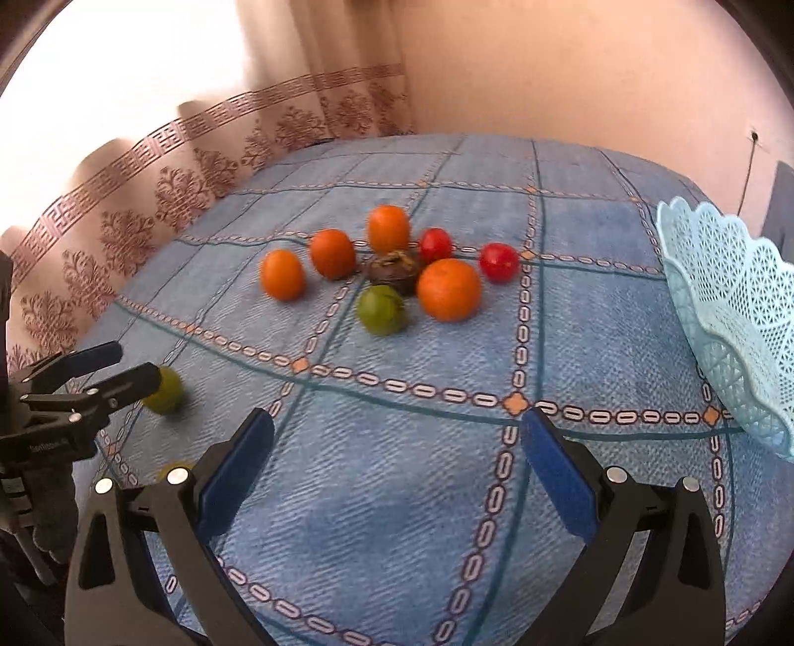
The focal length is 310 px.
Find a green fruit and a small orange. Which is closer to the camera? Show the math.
Green fruit: pixel (381, 312), depth ≈ 16.5 cm
Small orange: pixel (282, 279), depth ≈ 20.5 cm
Comparison: 16.5 < 20.5
Answer: green fruit
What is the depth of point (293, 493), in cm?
12.3
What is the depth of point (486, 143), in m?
0.399
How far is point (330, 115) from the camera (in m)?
0.597
